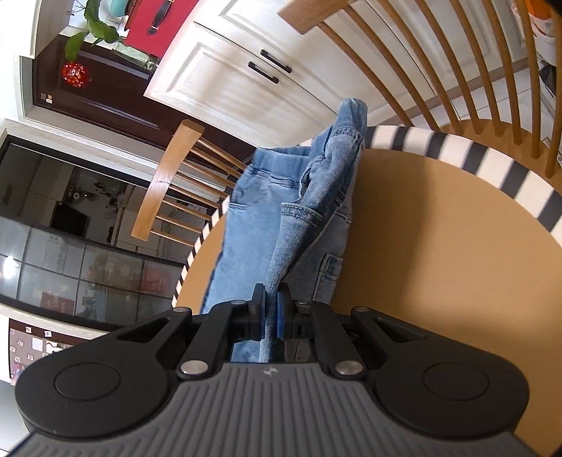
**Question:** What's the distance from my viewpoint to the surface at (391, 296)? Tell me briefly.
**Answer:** About 20.4 centimetres.

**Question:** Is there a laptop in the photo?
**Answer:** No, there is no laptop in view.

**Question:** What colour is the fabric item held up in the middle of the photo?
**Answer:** The fabric item is blue.

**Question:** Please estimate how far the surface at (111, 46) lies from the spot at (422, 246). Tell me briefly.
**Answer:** Around 137.3 centimetres.

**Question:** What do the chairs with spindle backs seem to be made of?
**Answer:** They seem to be made of wood.

